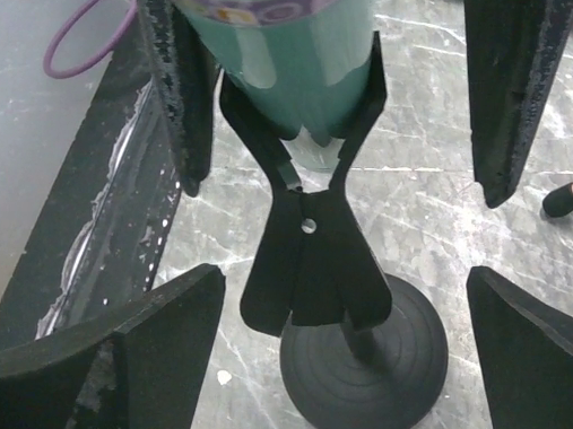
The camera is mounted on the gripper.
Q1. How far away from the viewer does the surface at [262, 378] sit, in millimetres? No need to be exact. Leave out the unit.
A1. 334

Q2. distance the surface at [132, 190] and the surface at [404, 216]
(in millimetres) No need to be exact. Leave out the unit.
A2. 231

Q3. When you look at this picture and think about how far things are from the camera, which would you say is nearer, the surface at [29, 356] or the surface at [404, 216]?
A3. surface at [29, 356]

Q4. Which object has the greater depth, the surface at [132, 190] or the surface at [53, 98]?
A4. surface at [53, 98]

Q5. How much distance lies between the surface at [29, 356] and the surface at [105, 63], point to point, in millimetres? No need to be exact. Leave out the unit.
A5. 499

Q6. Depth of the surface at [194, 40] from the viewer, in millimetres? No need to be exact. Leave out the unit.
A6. 102

